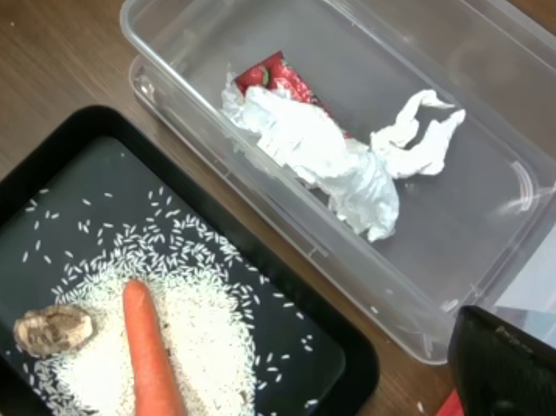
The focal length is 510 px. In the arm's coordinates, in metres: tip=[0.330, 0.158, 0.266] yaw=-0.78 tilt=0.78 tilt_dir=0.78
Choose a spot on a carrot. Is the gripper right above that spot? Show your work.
Carrot: at (162, 394)
Spot straight below the gripper: (199, 324)
Error right in the picture ≈ -0.022 m
Error up in the picture ≈ -0.043 m
Picture right, in the arm's axes = (cos(yaw), sin(yaw)) = (cos(-0.78), sin(-0.78)) = (0.711, -0.703)
Picture up, in the arm's axes = (-sin(yaw), cos(yaw)) = (0.703, 0.711)
Move = error right × picture right + error up × picture up = -0.022 × (0.711, -0.703) + (-0.043) × (0.703, 0.711) = (-0.046, -0.015) m
New position = tip + move = (0.330, 0.158) + (-0.046, -0.015) = (0.284, 0.143) m
Distance to move = √((-0.046)² + (-0.015)²) = 0.048 m
Lined up (within 0.02 m)? 0.048 ≥ 0.02, so no
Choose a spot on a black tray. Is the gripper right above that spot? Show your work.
Black tray: at (95, 159)
Spot straight below the gripper: (199, 324)
Error right in the picture ≈ -0.083 m
Error up in the picture ≈ 0.119 m
Picture right, in the arm's axes = (cos(yaw), sin(yaw)) = (cos(-0.78), sin(-0.78)) = (0.711, -0.703)
Picture up, in the arm's axes = (-sin(yaw), cos(yaw)) = (0.703, 0.711)
Move = error right × picture right + error up × picture up = -0.083 × (0.711, -0.703) + 0.119 × (0.703, 0.711) = (0.025, 0.143) m
New position = tip + move = (0.330, 0.158) + (0.025, 0.143) = (0.355, 0.301) m
Distance to move = √(0.025² + 0.143²) = 0.145 m
Lined up (within 0.02 m)? 0.145 ≥ 0.02, so no
